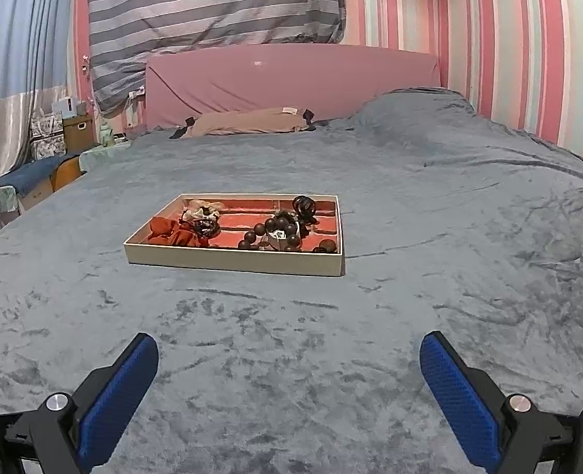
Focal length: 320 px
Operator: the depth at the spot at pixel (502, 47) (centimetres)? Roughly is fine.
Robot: Around 118 centimetres.
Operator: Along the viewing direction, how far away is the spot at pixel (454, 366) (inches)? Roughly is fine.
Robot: Maybe 3 inches.
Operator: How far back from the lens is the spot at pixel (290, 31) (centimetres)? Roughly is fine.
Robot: I'd say 180 centimetres.
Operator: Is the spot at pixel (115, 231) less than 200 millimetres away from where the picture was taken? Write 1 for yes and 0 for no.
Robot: 0
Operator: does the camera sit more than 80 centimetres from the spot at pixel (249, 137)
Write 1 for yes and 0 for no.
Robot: 1
